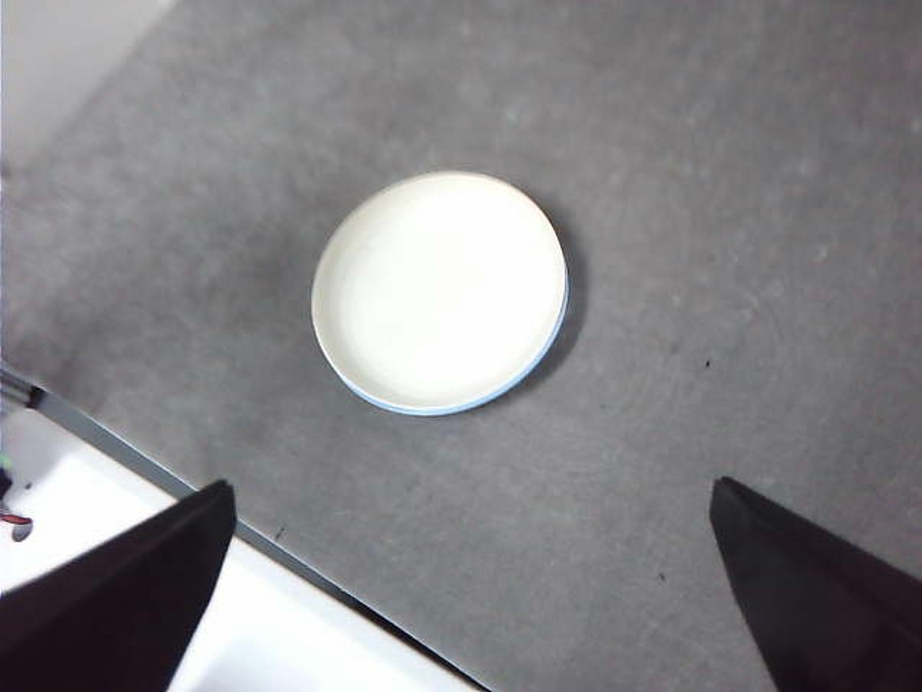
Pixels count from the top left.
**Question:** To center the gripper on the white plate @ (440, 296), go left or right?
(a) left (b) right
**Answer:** (a) left

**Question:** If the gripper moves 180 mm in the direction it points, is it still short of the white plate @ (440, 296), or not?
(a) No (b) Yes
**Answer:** (b) Yes

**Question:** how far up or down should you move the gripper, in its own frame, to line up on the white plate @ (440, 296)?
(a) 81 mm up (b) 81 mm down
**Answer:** (b) 81 mm down

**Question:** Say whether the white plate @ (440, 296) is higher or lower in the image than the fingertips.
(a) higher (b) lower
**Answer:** (a) higher

